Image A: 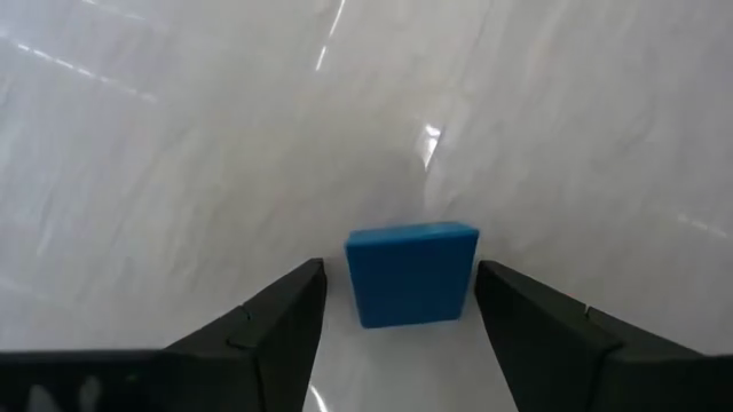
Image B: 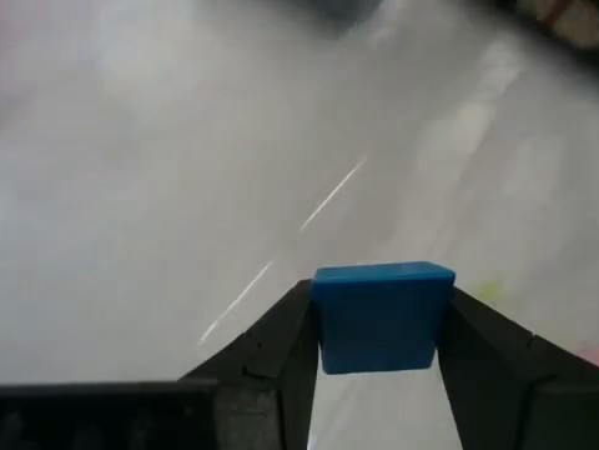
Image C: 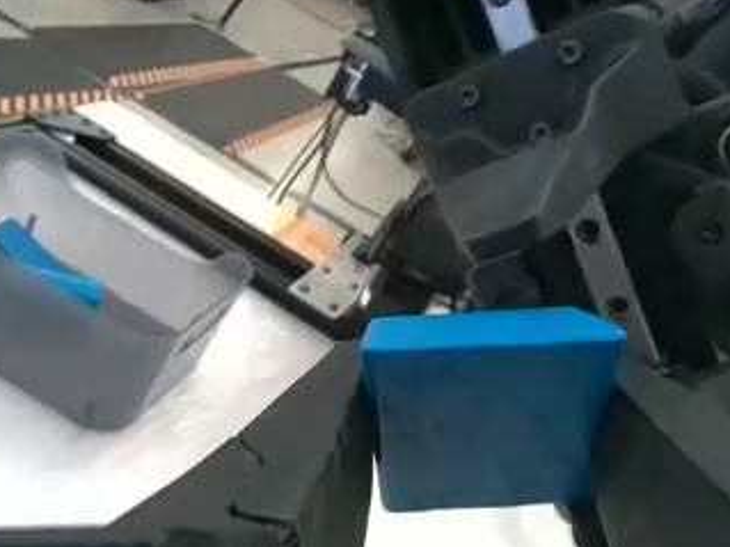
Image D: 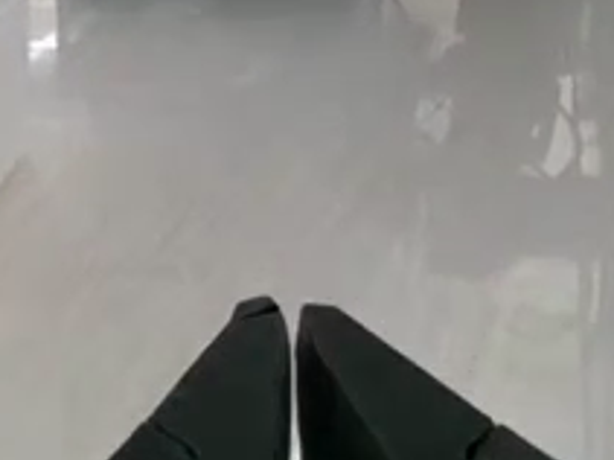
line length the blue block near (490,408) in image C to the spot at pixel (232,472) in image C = 3 centimeters
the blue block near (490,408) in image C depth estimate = 9 centimeters
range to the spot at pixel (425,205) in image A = 10 centimeters
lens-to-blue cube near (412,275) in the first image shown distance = 8 centimeters
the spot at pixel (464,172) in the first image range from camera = 10 centimeters
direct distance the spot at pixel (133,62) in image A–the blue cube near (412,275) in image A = 9 centimeters
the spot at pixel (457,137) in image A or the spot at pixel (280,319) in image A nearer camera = The spot at pixel (280,319) in image A
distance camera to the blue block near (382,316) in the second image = 9 centimeters
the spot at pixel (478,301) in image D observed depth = 26 centimeters
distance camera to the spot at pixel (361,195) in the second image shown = 29 centimeters
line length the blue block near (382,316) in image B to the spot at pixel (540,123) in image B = 38 centimeters
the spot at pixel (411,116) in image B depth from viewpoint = 35 centimeters
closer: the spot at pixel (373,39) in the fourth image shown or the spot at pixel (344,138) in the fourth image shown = The spot at pixel (344,138) in the fourth image shown
